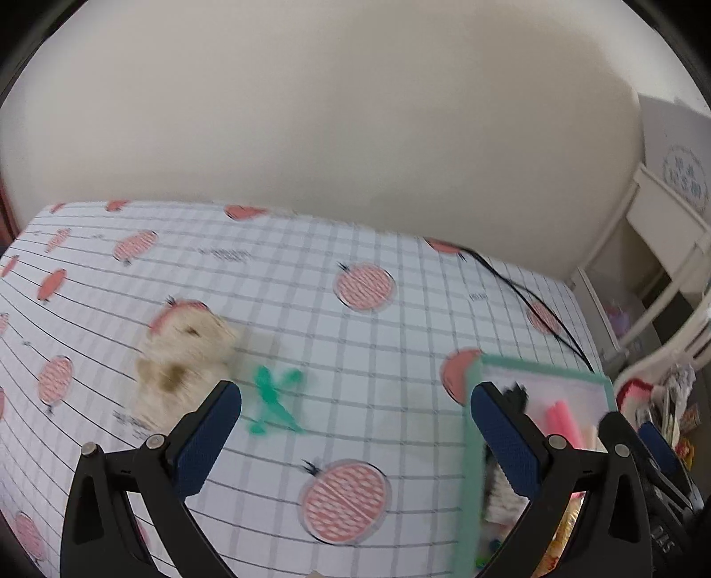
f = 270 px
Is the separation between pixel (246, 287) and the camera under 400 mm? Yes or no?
yes
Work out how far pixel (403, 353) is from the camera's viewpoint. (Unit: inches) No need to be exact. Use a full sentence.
The depth of pixel (403, 353) is 10 in.
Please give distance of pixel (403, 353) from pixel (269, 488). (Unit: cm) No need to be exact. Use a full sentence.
The Euclidean distance from pixel (403, 353) to pixel (269, 488) measures 16 cm.
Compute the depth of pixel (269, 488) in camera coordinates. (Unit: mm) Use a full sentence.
Pixel (269, 488) is at a depth of 156 mm.
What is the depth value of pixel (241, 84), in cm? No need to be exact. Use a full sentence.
The range from the camera to pixel (241, 84) is 28 cm.
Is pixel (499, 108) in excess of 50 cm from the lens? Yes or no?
no
